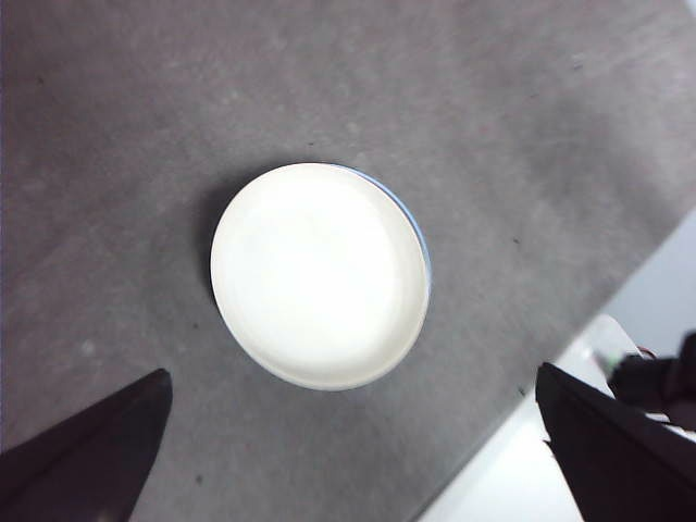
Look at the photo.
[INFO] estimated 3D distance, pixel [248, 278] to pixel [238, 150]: 0.125m
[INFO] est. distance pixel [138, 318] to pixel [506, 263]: 0.367m
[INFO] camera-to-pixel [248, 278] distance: 0.422m
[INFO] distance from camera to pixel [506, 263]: 0.536m
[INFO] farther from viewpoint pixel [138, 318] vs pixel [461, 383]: Pixel [461, 383]
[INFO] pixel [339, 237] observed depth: 0.462m
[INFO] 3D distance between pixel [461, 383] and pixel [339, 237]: 0.189m
